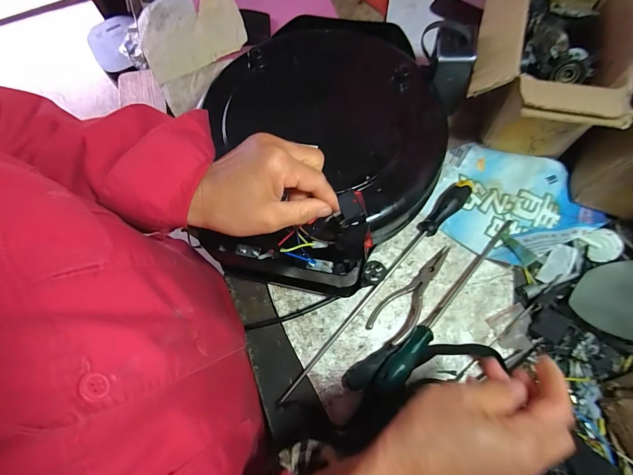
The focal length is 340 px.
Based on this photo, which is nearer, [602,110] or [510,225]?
[602,110]

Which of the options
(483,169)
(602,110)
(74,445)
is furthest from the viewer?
(483,169)

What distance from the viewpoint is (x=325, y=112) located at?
0.404 meters

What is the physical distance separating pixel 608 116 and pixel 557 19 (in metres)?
0.211

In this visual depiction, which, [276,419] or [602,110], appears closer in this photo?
[602,110]

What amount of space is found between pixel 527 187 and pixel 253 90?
40.0 centimetres

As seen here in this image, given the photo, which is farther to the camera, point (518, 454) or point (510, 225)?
point (510, 225)

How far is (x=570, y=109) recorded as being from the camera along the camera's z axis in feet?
1.108

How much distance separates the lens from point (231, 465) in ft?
0.763

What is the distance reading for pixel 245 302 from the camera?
0.458 metres

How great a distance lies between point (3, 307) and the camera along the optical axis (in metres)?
0.165

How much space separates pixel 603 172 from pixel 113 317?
20.80 inches

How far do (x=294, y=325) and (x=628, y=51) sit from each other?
51.4 centimetres

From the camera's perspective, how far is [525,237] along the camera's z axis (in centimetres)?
44.4

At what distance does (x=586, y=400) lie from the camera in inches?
15.01

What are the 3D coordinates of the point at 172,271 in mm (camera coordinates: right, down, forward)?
(-122, 29, 286)

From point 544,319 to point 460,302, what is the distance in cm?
10.0

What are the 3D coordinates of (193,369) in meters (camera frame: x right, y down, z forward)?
(-0.092, 0.098, 0.250)

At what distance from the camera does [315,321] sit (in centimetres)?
44.4

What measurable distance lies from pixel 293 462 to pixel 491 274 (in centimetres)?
33.0

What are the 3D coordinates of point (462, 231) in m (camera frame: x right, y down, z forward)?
(0.206, -0.009, 0.473)

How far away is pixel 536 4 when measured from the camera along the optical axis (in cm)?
45.6

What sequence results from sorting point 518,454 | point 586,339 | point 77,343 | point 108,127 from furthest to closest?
point 586,339
point 108,127
point 518,454
point 77,343
